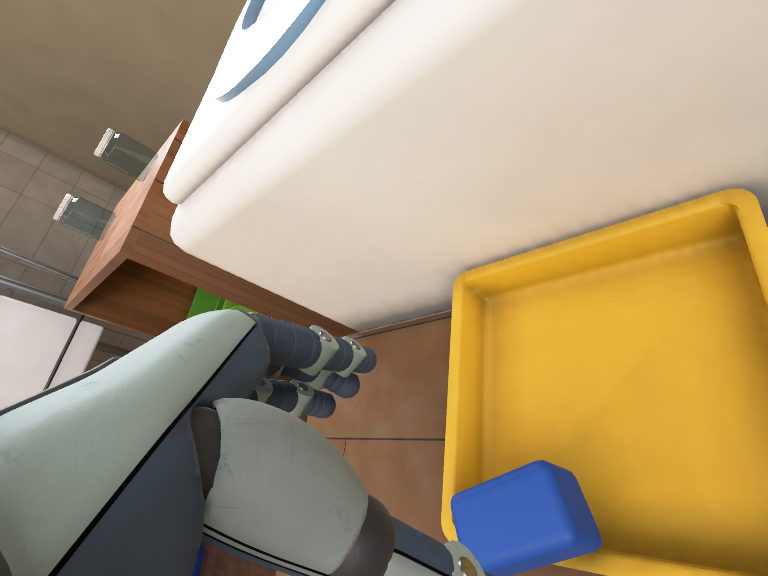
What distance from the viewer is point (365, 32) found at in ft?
0.88

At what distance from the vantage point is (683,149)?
272mm

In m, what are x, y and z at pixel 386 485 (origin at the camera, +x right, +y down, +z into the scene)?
(0.003, 0.219, 0.462)

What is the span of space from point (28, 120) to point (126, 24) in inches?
44.11

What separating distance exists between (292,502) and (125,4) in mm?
2276

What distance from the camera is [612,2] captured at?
0.20 metres

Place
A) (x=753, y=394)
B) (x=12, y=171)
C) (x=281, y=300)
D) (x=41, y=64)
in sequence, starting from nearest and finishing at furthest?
(x=753, y=394), (x=281, y=300), (x=41, y=64), (x=12, y=171)

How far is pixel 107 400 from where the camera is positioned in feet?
0.21

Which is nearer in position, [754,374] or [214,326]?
[214,326]

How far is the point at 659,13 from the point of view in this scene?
20.3 centimetres

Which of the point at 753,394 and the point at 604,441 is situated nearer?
the point at 753,394

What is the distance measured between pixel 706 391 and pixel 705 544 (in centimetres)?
9.7

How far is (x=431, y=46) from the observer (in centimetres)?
23.5

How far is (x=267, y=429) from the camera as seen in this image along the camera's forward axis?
0.250ft

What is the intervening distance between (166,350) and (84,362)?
2.06 m

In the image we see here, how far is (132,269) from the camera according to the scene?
1.51 meters

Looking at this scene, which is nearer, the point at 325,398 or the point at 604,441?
the point at 325,398

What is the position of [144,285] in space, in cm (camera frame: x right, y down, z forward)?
(-88.1, -0.9, 153.2)

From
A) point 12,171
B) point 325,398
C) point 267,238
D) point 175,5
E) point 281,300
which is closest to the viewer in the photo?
point 325,398

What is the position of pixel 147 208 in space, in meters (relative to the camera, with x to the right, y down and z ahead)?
(-0.568, -0.191, 1.000)

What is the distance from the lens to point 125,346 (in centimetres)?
266.5

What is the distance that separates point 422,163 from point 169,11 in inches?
77.29

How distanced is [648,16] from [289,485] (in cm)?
25.9
